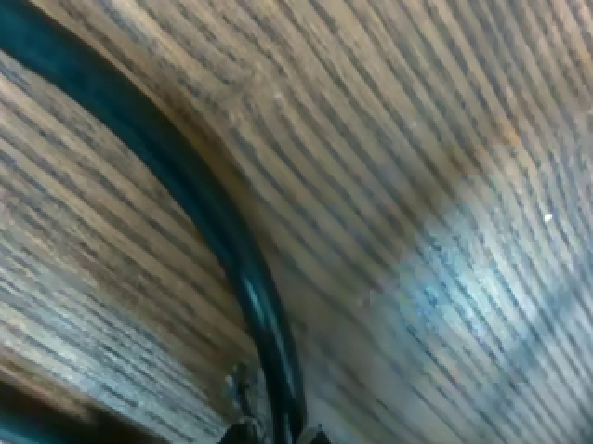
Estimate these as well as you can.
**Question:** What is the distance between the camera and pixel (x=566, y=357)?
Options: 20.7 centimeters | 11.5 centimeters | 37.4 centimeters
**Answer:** 11.5 centimeters

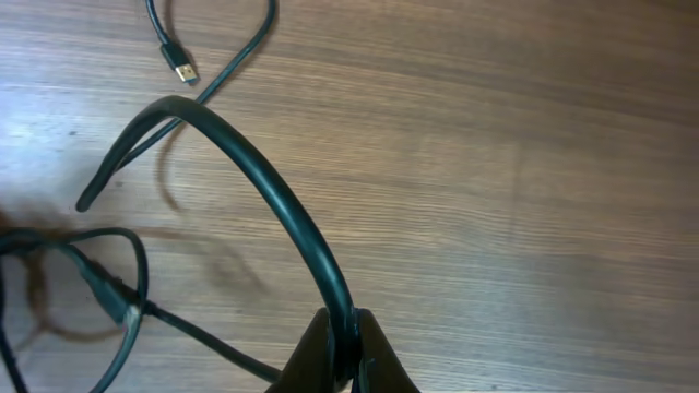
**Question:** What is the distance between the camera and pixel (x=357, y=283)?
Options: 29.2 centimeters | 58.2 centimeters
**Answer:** 29.2 centimeters

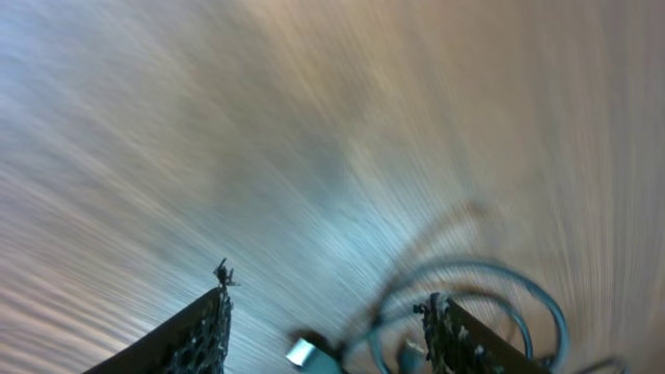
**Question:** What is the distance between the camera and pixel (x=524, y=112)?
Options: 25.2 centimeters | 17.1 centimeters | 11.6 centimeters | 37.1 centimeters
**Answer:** 17.1 centimeters

